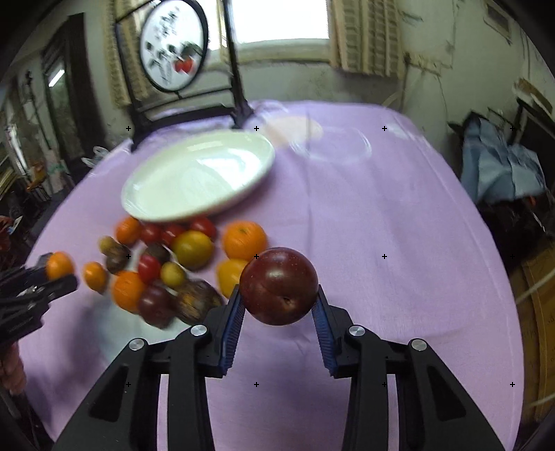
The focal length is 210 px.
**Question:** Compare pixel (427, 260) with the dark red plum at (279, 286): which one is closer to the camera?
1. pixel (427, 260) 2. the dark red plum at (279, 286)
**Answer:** 2. the dark red plum at (279, 286)

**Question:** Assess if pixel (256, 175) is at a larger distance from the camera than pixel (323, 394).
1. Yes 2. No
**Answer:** 1. Yes

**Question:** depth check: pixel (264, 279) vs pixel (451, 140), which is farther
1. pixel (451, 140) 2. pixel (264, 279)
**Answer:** 1. pixel (451, 140)

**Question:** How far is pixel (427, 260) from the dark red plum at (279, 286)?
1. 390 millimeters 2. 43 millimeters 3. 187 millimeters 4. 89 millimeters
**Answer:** 3. 187 millimeters

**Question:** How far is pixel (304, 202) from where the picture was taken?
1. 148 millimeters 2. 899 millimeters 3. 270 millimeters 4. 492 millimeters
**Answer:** 3. 270 millimeters

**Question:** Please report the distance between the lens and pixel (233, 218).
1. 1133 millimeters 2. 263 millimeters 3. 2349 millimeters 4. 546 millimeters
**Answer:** 2. 263 millimeters

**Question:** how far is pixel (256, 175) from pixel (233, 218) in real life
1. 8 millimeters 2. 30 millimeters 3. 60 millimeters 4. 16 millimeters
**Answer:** 3. 60 millimeters

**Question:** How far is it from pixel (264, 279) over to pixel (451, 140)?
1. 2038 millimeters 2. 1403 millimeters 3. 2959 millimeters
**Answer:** 2. 1403 millimeters

